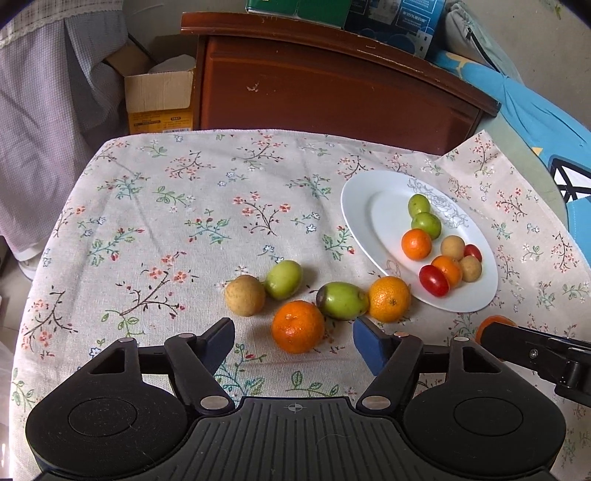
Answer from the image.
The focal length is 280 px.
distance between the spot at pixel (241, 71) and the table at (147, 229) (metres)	0.22
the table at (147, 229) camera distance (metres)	0.21
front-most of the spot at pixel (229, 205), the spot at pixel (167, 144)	spot at pixel (229, 205)
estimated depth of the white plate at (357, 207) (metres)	0.27
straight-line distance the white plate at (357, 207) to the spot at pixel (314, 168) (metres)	0.08
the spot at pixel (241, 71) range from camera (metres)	0.27
